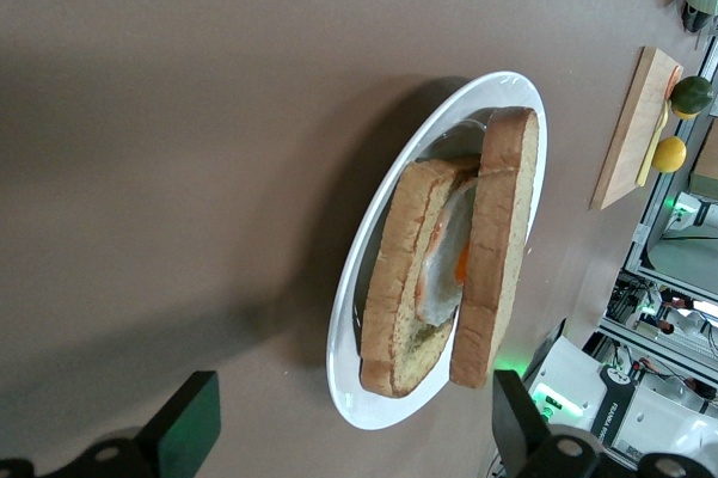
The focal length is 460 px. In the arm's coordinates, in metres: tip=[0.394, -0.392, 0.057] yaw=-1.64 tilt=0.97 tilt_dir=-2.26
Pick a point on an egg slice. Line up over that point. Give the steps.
Egg slice: pixel (445, 257)
Going straight down, the gripper lands at: (251, 302)
Offset right in the picture ≈ 0.092 m
Offset up in the picture ≈ -0.016 m (measured parallel to the ground, though from here the point appears above the landing spot)
Picture right, in the arm's axes = (cos(yaw), sin(yaw)) = (cos(-1.64), sin(-1.64)) = (-0.069, -0.998)
Picture up, in the arm's axes = (-sin(yaw), cos(yaw)) = (0.998, -0.069)
Move = offset right × picture right + offset up × picture up = 0.092 × (-0.069, -0.998) + (-0.016) × (0.998, -0.069) = (-0.022, -0.091) m
Target = tip + move = (0.394, -0.392) + (-0.022, -0.091) = (0.372, -0.483) m
Length of the move = √((-0.022)² + (-0.091)²) = 0.094 m
Lined up before the move (within 0.02 m)? 0.094 ≥ 0.02, so no
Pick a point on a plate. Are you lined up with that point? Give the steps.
Plate: pixel (359, 391)
Going straight down, the gripper lands at: (251, 302)
Offset right in the picture ≈ 0.033 m
Offset up in the picture ≈ -0.075 m
Picture right, in the arm's axes = (cos(yaw), sin(yaw)) = (cos(-1.64), sin(-1.64)) = (-0.069, -0.998)
Picture up, in the arm's axes = (-sin(yaw), cos(yaw)) = (0.998, -0.069)
Move = offset right × picture right + offset up × picture up = 0.033 × (-0.069, -0.998) + (-0.075) × (0.998, -0.069) = (-0.077, -0.028) m
Target = tip + move = (0.394, -0.392) + (-0.077, -0.028) = (0.317, -0.420) m
Length of the move = √((-0.077)² + (-0.028)²) = 0.082 m
Lined up (within 0.02 m)? 0.082 ≥ 0.02, so no
